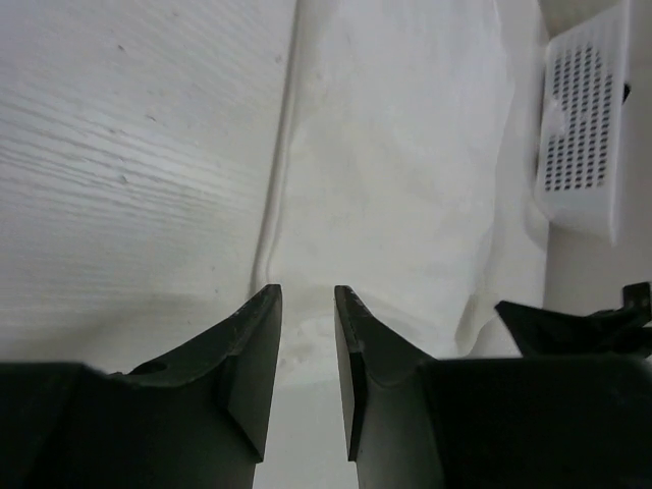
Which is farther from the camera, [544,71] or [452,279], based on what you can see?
[544,71]

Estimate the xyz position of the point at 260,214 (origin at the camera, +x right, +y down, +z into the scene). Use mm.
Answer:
(-28, -17, 192)

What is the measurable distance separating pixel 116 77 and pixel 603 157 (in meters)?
0.62

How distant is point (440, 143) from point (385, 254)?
129 millimetres

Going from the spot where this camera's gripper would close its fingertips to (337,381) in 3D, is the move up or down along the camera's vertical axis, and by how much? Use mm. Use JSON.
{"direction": "down", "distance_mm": 65}

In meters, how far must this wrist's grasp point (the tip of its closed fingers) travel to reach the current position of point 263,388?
0.04

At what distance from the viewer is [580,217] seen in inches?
23.88

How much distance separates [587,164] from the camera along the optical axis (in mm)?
558

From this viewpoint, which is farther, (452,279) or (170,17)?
(452,279)

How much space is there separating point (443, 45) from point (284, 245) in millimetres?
255

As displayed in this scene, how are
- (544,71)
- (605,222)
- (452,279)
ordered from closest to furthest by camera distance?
(452,279), (605,222), (544,71)

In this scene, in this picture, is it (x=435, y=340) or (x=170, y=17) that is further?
(x=435, y=340)

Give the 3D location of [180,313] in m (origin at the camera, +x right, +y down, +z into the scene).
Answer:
(-0.056, 0.026, 0.162)

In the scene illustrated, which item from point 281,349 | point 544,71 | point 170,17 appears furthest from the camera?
point 544,71

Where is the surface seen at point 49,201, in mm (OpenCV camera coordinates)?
(-85, -16, 125)

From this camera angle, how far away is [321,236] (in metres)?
0.23

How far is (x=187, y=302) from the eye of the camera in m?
0.16

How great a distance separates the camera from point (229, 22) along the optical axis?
0.567ft

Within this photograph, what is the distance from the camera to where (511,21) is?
0.49m

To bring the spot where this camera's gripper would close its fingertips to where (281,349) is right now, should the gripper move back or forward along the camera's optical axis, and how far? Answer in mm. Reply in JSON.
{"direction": "forward", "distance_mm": 59}

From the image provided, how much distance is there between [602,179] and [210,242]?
22.77 inches

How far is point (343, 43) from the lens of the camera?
0.23 metres

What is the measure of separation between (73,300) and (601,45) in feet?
2.41

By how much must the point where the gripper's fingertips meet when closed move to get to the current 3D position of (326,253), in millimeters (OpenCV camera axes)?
(9, -15, 82)

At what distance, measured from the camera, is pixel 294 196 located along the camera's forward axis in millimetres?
210

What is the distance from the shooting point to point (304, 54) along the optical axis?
21.0 centimetres

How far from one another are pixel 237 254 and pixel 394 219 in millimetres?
144
